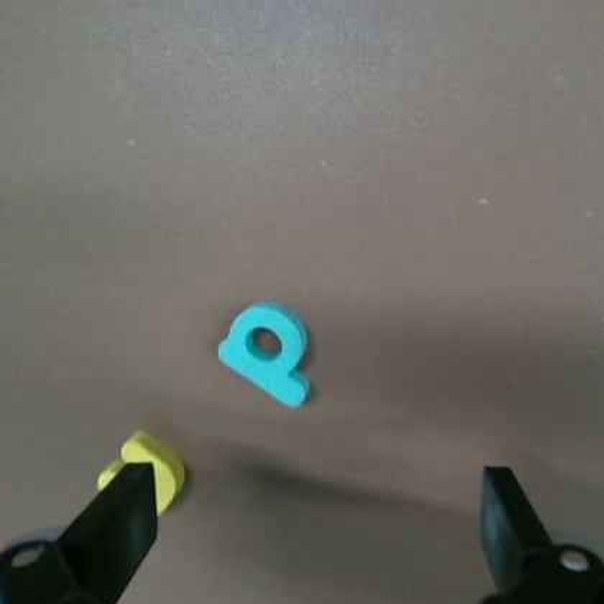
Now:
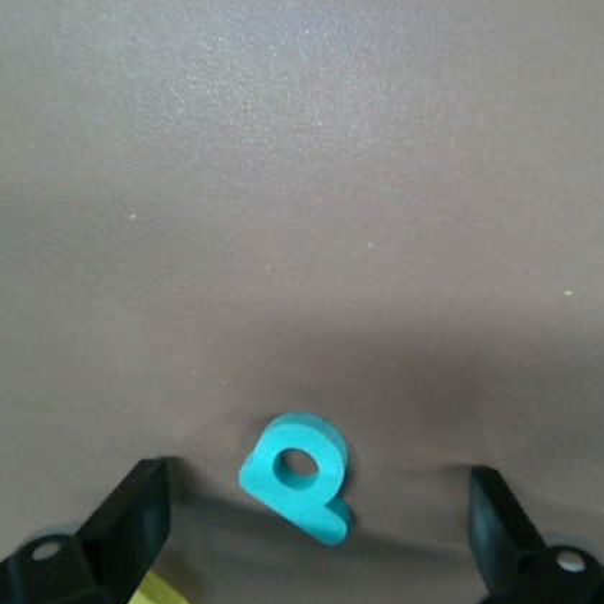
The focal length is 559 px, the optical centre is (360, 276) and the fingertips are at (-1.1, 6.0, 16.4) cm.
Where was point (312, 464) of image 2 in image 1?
[278, 344]
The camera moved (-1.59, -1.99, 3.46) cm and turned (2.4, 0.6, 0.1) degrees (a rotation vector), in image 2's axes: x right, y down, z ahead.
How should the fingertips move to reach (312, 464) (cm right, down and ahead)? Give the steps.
Same point in image 1: (278, 344)
Lens distortion: small
Corrected for the turn = (278, 344) rotated by (-2.4, -0.6, -0.1) degrees = (272, 368)
Parallax in y = 368 − 464 = -96 px
Pixels from centre = 368 − 276 = 92 px
Depth = (focal length × move down − pixels from centre × move ahead) / parallax = (559 × (-1.99) − 92 × 3.46) / (-96) = (-1112.41 − 318.32) / (-96) = -1430.73 / (-96) = 14.9 cm
Right of the camera = (x − centre x) × depth / focal length = (312 − 360) × 14.9 / 559 = -1.3 cm
Down from the camera = (y − centre y) × depth / focal length = (464 − 276) × 14.9 / 559 = 5.0 cm
From the fingertips = (right, down, depth) − fingertips = (-1.3, 5.0, 14.9) − (-1.1, 6.0, 16.4) = (-0.2, -1.0, -1.5) cm
Between the fingers? maybe
